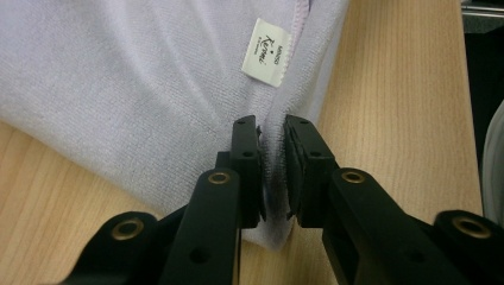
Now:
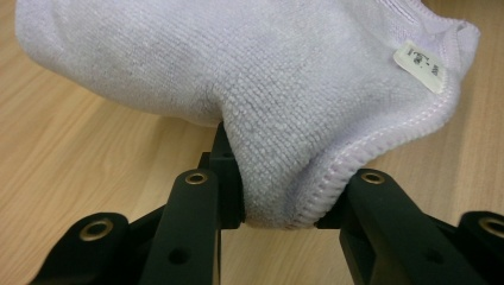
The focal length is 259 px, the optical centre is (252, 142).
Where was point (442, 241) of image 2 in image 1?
on the gripper
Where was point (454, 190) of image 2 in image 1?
hidden
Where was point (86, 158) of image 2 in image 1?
out of view
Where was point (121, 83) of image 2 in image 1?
moved
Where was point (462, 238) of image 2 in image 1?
on the gripper
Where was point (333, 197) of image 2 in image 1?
moved
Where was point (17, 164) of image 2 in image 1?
out of view
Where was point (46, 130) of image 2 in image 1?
out of view
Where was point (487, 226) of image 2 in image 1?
on the gripper
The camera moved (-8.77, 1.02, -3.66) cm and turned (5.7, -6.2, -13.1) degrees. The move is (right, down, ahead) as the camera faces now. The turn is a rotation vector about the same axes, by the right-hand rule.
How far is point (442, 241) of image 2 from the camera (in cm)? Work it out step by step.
Same point in image 1: it moves with the camera, so can't triangulate
Depth by eye: about 5.3 cm
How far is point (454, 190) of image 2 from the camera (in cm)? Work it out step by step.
Same point in image 1: hidden, so can't triangulate
Depth by eye: about 14.9 cm
